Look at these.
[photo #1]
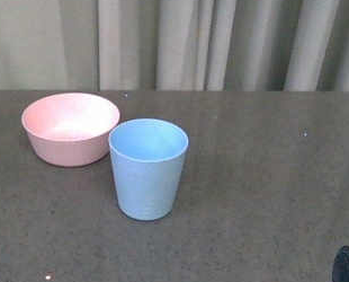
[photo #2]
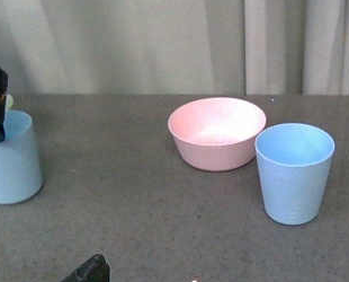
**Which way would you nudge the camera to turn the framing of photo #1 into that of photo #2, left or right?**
left

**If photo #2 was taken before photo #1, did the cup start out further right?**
yes

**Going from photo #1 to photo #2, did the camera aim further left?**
yes

